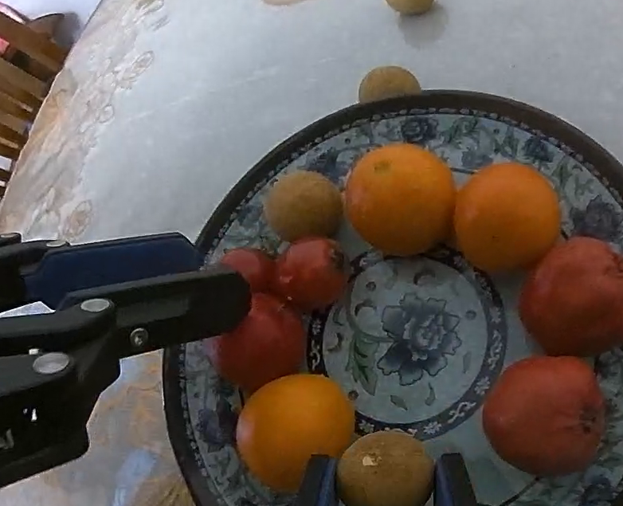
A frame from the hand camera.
between pixel <390, 346> and pixel <590, 383> which is further from camera
Use a full sentence. -> Seen from the camera, of pixel <390, 346> and pixel <590, 383> the further one is pixel <390, 346>.
Taking pixel <511, 322> as the reference, how far behind it is pixel <321, 166> in depth? Round it. Use a full sentence. -> The camera's distance to pixel <321, 166> is greater than its distance to pixel <511, 322> by 5 cm.
Need the closer of pixel <388, 470> and pixel <449, 104> to the camera. Use a full sentence. -> In the depth comparison of pixel <388, 470> and pixel <449, 104>, the closer one is pixel <388, 470>.
From this vantage point, how far off is pixel <567, 64>? Round it. Use a full sentence. -> The picture puts pixel <567, 64> at a depth of 17 cm.
Pixel <567, 64> is how far from pixel <390, 346>? Round it. Use a full sentence. -> Going straight from pixel <390, 346> to pixel <567, 64> covers 14 cm.
Tell me the distance between pixel <449, 104> and pixel <590, 383>. Round it. Use a full sentence. -> A straight line from pixel <449, 104> to pixel <590, 383> would be 11 cm long.
